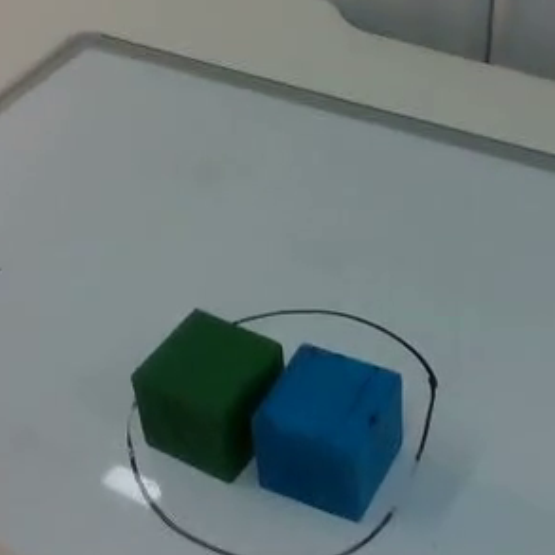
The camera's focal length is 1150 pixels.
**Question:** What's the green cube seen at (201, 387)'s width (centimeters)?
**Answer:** 5 centimeters

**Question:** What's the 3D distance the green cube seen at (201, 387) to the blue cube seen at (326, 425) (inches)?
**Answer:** The distance is about 2 inches.

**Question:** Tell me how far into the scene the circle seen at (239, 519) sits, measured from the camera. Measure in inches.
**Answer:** Maybe 20 inches.

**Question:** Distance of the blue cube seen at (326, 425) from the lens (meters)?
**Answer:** Depth: 0.47 meters.

